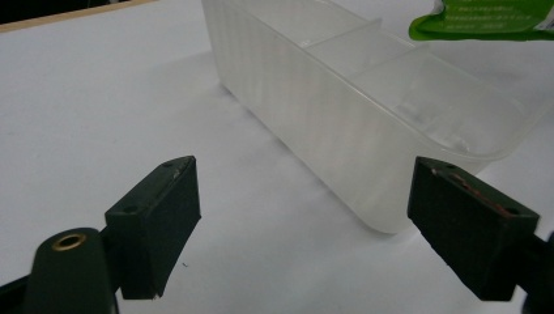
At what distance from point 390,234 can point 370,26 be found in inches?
6.92

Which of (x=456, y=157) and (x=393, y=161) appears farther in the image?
(x=393, y=161)

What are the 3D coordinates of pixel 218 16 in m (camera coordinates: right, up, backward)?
(-0.043, 0.103, -0.206)

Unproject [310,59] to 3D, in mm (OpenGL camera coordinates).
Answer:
(17, 51, -148)

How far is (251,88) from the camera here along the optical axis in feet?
0.720

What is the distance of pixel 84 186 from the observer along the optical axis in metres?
0.195

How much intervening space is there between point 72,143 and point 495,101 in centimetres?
32.2

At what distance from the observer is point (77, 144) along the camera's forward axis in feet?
0.716

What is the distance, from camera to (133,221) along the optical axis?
6.3 centimetres

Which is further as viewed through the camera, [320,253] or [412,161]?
[320,253]

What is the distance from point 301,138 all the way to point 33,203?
0.599ft

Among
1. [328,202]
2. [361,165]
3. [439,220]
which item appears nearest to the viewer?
[439,220]

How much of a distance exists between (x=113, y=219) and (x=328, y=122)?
4.82 inches

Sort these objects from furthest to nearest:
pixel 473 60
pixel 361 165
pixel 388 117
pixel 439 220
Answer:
pixel 473 60, pixel 361 165, pixel 388 117, pixel 439 220

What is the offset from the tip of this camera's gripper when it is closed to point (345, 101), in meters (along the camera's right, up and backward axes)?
(0.024, 0.035, -0.028)

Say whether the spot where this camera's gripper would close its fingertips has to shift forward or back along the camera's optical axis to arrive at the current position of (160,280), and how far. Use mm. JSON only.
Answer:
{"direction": "back", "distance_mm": 43}

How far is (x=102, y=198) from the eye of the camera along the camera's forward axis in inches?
7.49

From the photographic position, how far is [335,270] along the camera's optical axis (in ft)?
0.554

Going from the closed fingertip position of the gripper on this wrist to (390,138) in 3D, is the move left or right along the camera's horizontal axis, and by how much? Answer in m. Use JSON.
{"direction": "right", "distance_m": 0.042}

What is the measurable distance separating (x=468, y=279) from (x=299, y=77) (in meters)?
0.126

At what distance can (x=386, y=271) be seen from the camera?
0.558 feet

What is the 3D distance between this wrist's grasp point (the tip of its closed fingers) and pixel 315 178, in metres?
0.099

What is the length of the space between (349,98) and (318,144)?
4.9 centimetres

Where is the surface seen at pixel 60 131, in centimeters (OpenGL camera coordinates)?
(-17.4, 2.1, -22.6)

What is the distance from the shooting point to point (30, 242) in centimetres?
16.9

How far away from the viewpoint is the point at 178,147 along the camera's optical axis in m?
0.222

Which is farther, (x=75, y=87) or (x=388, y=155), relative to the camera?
(x=75, y=87)
